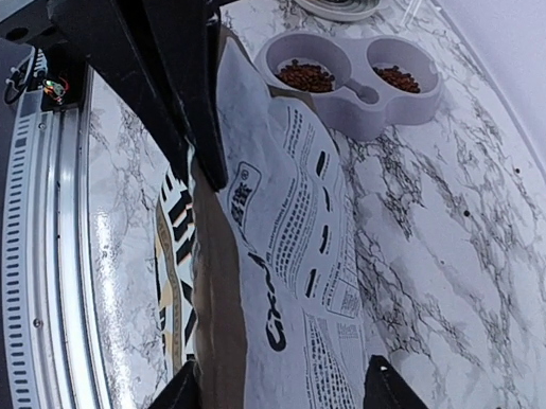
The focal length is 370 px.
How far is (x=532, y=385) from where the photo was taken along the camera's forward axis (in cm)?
37.2

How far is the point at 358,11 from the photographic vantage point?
609 mm

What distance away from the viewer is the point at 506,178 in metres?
0.507

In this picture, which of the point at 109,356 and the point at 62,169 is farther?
the point at 62,169

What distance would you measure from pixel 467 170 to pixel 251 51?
1.262 feet

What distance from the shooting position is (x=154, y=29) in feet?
0.295

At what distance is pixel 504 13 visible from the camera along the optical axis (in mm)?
549

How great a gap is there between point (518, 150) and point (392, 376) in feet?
2.041

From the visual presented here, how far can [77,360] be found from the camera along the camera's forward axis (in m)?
0.338

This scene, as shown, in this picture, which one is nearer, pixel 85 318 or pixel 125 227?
pixel 85 318

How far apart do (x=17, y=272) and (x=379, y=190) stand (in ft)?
1.550

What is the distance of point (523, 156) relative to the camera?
0.533 metres

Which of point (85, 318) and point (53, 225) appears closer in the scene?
point (85, 318)

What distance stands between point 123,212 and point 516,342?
1.772 feet

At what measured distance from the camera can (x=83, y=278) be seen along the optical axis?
376 mm

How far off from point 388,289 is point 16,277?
17.74 inches

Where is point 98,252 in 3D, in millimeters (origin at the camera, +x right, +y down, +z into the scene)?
(-203, 57, 391)

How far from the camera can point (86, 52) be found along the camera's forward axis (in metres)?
0.089

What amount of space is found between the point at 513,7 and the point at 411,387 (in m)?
0.676

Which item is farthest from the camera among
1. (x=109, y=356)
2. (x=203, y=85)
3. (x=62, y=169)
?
(x=62, y=169)

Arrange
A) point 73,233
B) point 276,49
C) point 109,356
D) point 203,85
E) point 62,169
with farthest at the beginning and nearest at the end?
point 276,49, point 62,169, point 73,233, point 109,356, point 203,85

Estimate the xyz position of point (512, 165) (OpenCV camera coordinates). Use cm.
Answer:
(40.0, -6.2, 51.9)

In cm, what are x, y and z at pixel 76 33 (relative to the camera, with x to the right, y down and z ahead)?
(-5.6, -4.8, 8.5)
